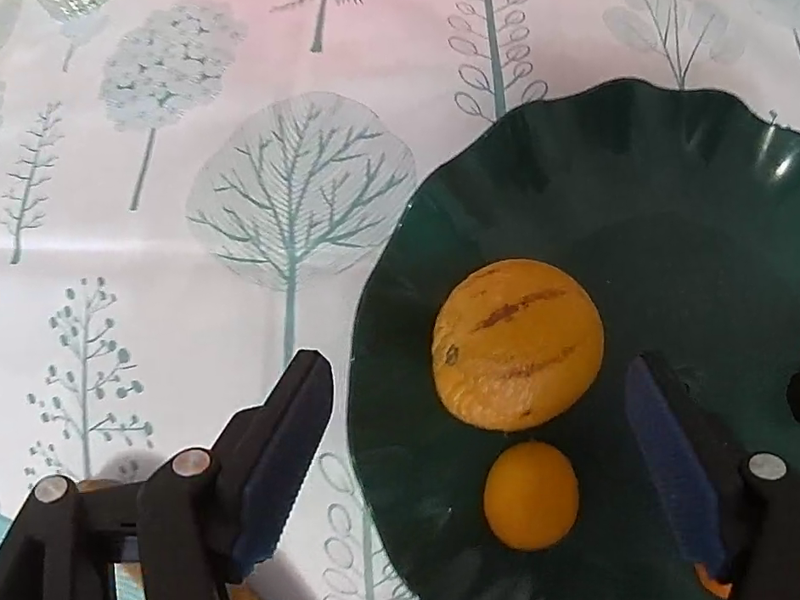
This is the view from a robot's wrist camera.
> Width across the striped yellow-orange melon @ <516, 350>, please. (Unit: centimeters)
5.2 centimeters
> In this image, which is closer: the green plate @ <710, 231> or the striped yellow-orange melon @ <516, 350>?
The striped yellow-orange melon
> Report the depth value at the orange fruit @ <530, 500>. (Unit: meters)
0.147 meters
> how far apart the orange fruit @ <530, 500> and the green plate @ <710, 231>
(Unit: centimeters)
12.9 centimeters
